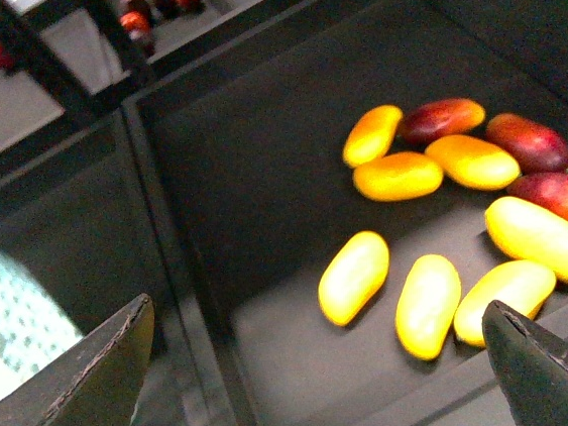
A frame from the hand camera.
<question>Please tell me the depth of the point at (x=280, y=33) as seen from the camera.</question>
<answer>Around 0.800 m</answer>
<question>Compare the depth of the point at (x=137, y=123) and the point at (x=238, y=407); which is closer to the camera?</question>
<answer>The point at (x=238, y=407)</answer>
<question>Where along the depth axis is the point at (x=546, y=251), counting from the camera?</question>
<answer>Around 0.415 m</answer>
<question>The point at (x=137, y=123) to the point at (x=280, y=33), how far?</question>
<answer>Around 0.331 m</answer>
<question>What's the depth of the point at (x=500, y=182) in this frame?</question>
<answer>Around 0.485 m</answer>
